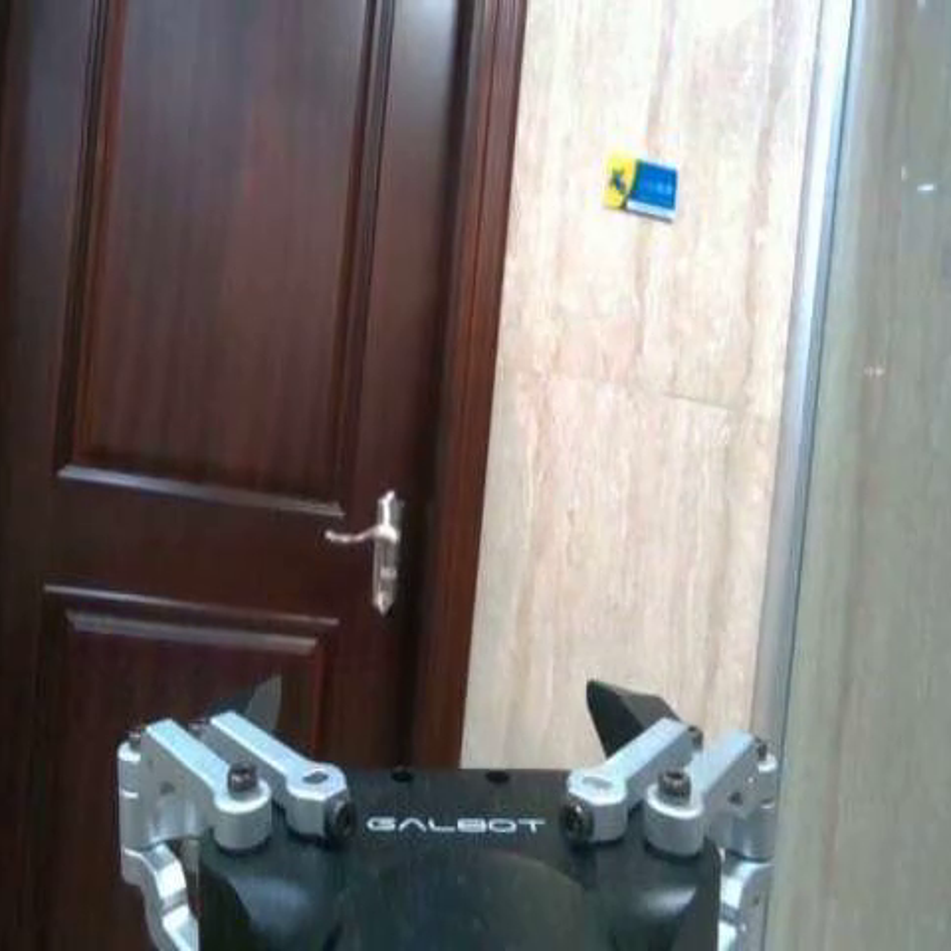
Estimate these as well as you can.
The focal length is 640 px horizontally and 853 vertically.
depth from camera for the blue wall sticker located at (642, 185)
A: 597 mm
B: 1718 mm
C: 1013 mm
C
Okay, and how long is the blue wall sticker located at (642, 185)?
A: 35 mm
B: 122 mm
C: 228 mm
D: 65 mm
B
